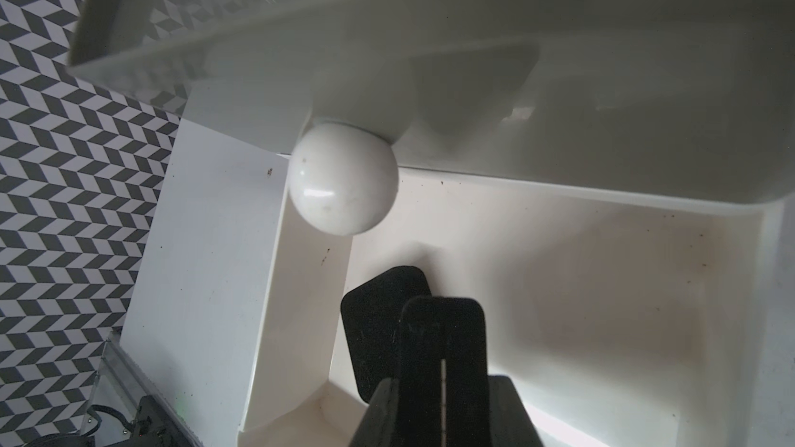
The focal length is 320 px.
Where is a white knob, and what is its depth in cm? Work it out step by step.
Position in the image: (342, 173)
Edges: (288, 167), (396, 193)
Apparent span = √((396 - 288)² + (193 - 167)²) = 111 px
Real span ≈ 2.7 cm
Depth = focal length × real span / apparent span = 320 × 2.7 / 111 = 7.8 cm
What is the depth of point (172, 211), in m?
0.53
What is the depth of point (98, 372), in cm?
56.1
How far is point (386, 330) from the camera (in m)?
0.17
